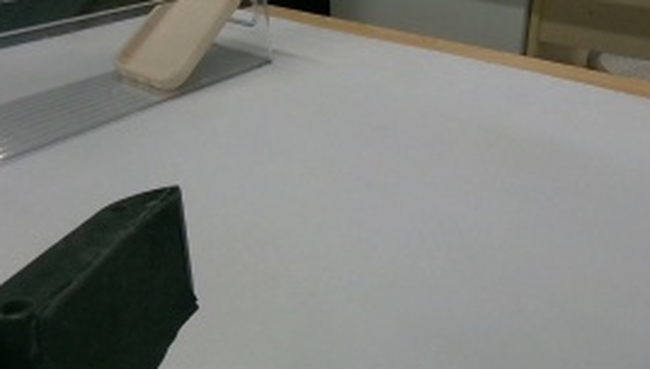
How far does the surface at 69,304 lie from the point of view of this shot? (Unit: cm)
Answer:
6.6 centimetres
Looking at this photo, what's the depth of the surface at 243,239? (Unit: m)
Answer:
0.263 metres
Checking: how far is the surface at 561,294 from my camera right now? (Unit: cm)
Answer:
21.1 centimetres
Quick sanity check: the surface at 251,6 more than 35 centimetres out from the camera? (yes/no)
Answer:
yes
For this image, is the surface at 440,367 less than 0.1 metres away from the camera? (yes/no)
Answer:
no
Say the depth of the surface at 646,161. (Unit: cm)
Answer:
29.2 centimetres
